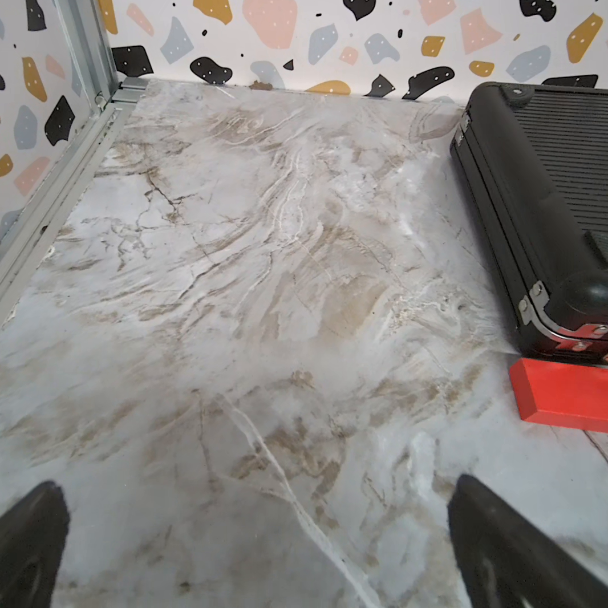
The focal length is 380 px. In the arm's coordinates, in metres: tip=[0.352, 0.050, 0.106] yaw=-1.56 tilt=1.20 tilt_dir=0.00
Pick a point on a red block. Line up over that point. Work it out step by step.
Red block: pixel (584, 397)
Spot straight below the gripper: (252, 560)
Error right in the image: about 0.172 m
Error up in the image: about 0.064 m
Image right, in the arm's axes = (cos(yaw), sin(yaw)) = (cos(-1.56), sin(-1.56)) = (0.011, -1.000)
Image up, in the arm's axes = (-sin(yaw), cos(yaw)) = (1.000, 0.011)
Move = error right * image right + error up * image up = 0.172 * (0.011, -1.000) + 0.064 * (1.000, 0.011) = (0.066, -0.171) m
New position = tip + move = (0.352, 0.050) + (0.066, -0.171) = (0.418, -0.121) m
Length of the move = sqrt(0.066^2 + (-0.171)^2) = 0.183 m
Lined up before the move (within 0.02 m)? 0.183 >= 0.02, so no
